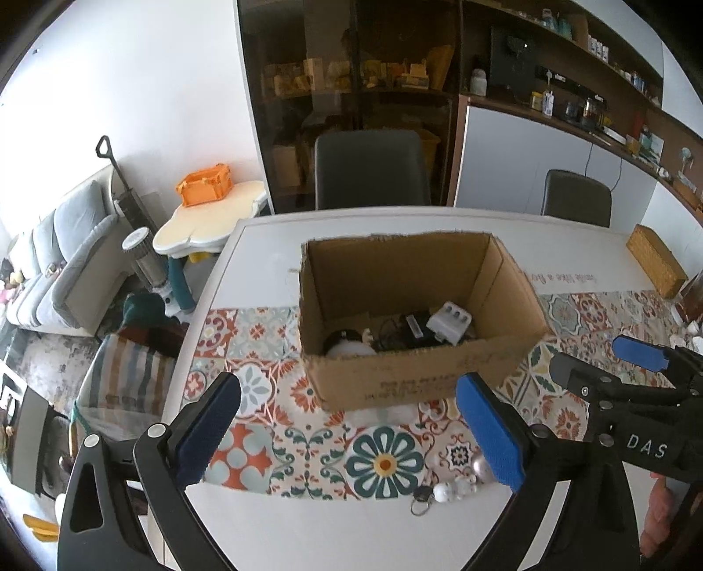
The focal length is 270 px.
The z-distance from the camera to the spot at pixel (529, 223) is 58.0 cm.
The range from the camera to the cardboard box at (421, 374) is 23.5 cm.
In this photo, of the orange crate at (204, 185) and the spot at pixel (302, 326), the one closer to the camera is the spot at pixel (302, 326).
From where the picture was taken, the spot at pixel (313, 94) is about 86.7 cm away.
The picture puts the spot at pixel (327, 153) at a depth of 78.8 cm.
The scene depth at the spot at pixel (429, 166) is 112.7 cm.
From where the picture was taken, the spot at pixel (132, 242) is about 105.8 cm away.
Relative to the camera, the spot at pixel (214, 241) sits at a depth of 103.9 cm.
